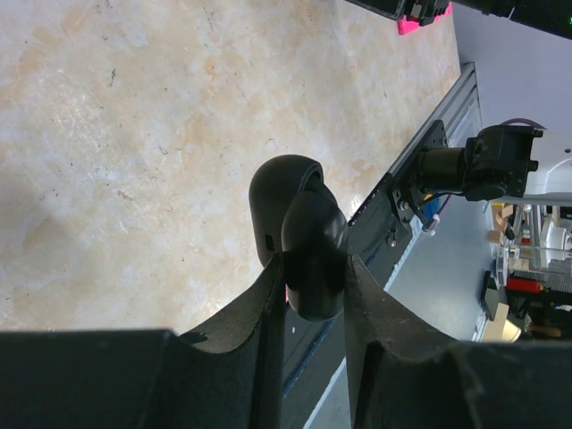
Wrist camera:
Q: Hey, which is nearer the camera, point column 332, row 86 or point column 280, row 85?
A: Point column 280, row 85.
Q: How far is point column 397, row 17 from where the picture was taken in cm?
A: Approx. 30.6 centimeters.
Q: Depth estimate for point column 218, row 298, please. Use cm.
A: Approx. 30.4 centimeters.
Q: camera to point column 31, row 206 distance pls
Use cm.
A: Approx. 21.0 centimeters.
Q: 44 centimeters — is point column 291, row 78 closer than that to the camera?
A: Yes.
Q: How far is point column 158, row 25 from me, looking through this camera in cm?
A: Approx. 25.1 centimeters.
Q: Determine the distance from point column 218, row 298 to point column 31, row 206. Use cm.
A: Approx. 14.1 centimeters.
